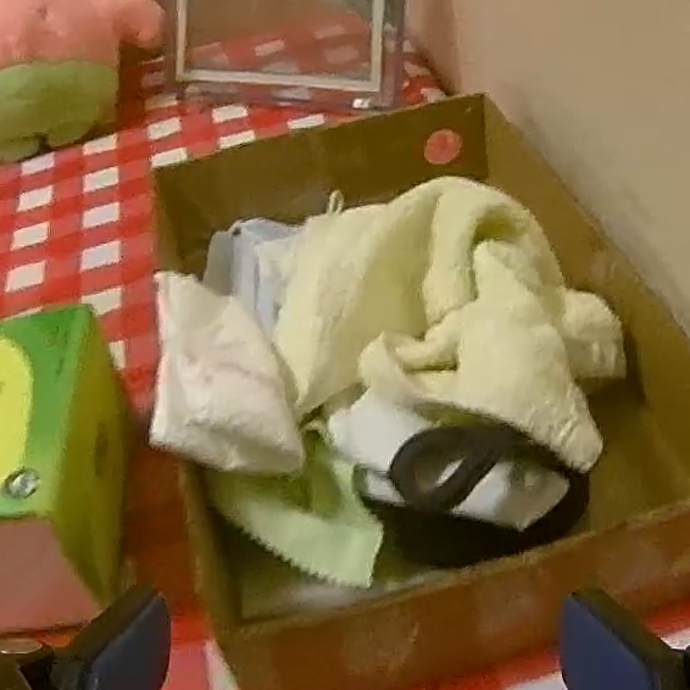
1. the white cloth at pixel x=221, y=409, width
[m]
0.055 meters
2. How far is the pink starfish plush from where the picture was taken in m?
0.661 meters
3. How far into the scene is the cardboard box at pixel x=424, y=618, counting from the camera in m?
0.326 meters
